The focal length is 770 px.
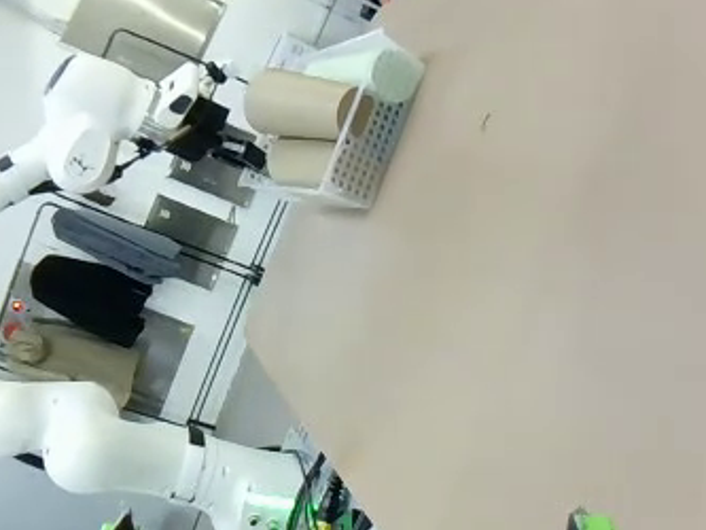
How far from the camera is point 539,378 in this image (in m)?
0.477

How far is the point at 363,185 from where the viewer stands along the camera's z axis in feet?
2.900

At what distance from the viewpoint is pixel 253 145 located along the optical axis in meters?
1.031

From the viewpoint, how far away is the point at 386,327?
2.362ft

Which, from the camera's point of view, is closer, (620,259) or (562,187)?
(620,259)

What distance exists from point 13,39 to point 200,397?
2314 millimetres

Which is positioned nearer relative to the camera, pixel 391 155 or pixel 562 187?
pixel 562 187

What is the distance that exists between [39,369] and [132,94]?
3.360 meters

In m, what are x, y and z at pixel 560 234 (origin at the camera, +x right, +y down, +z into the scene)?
(0.142, -0.022, 0.515)

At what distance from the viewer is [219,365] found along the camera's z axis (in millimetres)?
4450

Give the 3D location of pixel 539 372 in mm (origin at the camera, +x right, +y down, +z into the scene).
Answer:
(119, 68, 479)

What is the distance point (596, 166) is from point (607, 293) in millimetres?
105

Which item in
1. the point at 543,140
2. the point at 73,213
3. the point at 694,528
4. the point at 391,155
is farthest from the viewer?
the point at 73,213

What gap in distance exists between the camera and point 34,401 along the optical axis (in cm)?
99.9

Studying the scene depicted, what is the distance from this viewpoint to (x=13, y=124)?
12.679 feet

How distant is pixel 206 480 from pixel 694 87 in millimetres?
851

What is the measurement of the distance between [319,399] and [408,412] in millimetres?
208

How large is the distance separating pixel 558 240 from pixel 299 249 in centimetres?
62.5

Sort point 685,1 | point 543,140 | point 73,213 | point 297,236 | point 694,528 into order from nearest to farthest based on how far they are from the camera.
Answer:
1. point 694,528
2. point 685,1
3. point 543,140
4. point 297,236
5. point 73,213

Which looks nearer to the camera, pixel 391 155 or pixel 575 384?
pixel 575 384

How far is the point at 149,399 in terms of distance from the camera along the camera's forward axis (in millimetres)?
4353

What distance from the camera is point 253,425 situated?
12.853ft

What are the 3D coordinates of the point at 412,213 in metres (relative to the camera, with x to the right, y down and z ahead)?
(0.059, -0.052, 0.766)
